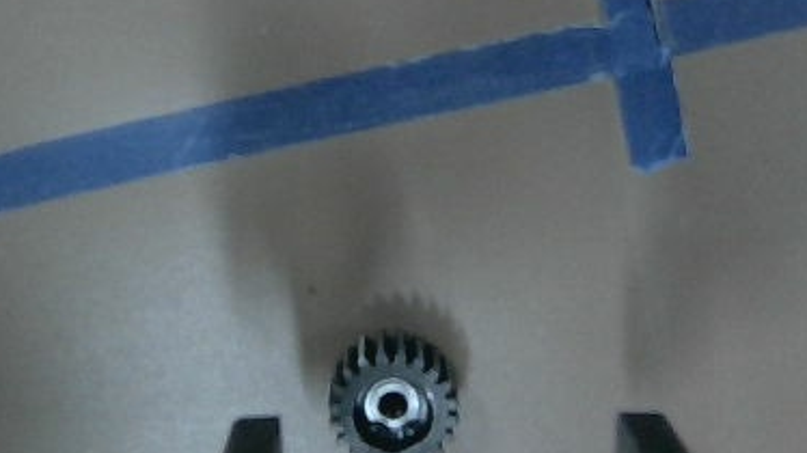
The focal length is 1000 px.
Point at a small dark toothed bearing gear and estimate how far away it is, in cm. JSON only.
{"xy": [395, 408], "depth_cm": 17.4}
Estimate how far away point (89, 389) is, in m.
0.178
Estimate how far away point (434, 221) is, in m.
0.173
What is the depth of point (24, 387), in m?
0.178
